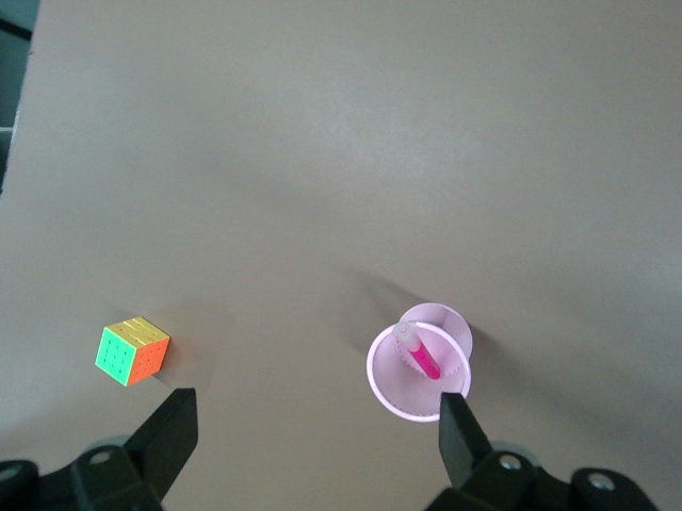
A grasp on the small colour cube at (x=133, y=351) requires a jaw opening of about 0.090 m.
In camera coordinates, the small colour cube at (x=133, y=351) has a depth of 0.520 m.
